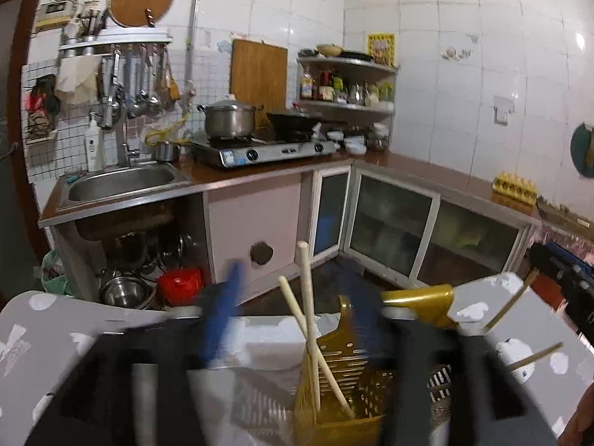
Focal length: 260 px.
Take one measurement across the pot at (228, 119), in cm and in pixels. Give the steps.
Actual size ~ 23.6 cm
Opposite edges: (204, 121), (255, 120)
Apparent size = sqrt((255 - 204)**2 + (121 - 120)**2) = 51 px
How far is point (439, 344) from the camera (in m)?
0.064
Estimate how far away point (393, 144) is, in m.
1.834
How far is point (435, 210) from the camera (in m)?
1.150
